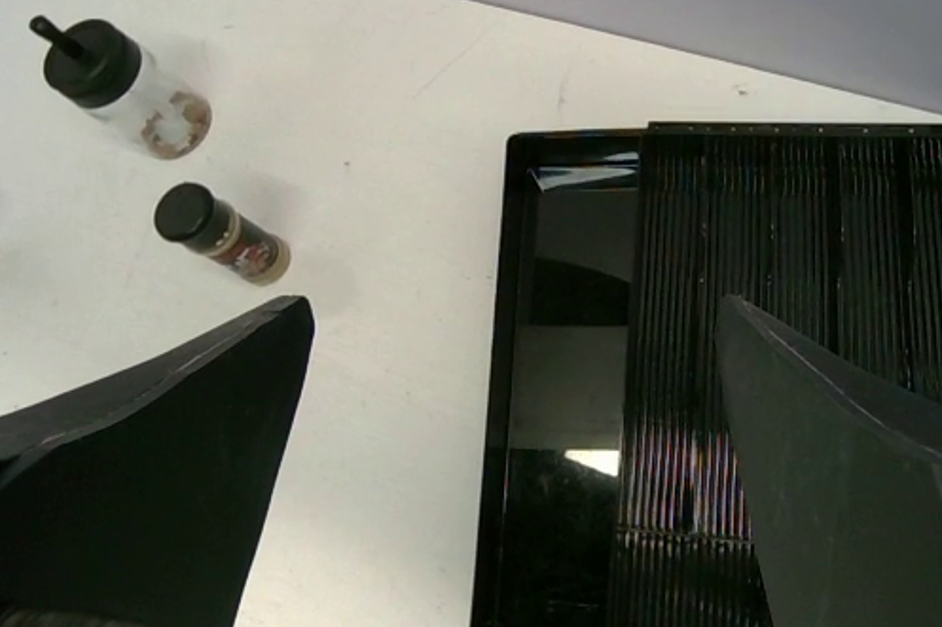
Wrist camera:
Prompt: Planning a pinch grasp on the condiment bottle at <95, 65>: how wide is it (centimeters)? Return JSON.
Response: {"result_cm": 6.1}

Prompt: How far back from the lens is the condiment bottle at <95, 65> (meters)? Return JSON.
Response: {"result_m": 0.521}

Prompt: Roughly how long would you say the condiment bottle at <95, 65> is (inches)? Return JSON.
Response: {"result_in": 5.7}

